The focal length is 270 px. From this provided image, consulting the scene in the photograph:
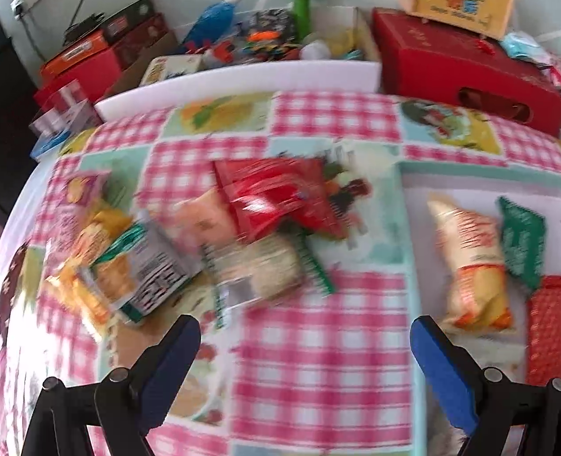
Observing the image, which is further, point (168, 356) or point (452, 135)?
point (452, 135)

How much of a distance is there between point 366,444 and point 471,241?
5.68 inches

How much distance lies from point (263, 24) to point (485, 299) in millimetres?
531

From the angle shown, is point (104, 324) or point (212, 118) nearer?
point (104, 324)

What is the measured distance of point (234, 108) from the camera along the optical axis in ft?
0.878

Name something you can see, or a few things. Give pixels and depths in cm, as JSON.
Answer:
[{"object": "tray", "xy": [500, 171], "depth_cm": 17.6}, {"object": "red packet", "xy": [278, 196], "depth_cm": 16.8}]

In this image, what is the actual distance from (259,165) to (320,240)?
0.231 ft

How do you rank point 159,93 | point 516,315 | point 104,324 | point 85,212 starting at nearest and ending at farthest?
point 516,315, point 104,324, point 85,212, point 159,93

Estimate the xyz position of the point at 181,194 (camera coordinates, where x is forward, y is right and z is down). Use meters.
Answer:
(0.233, -0.089, -0.031)

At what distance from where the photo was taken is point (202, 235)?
19.4 centimetres

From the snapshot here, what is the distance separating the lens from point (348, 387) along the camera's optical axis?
146 mm

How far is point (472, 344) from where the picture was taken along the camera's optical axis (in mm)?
124

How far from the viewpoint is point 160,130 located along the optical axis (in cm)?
26.8

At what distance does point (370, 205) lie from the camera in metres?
0.208

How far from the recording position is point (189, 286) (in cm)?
19.4

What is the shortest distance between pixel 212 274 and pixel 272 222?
6.9 cm

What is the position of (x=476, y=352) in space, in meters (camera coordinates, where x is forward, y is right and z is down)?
(0.122, 0.119, 0.075)

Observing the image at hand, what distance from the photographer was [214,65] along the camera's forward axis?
40.9 cm
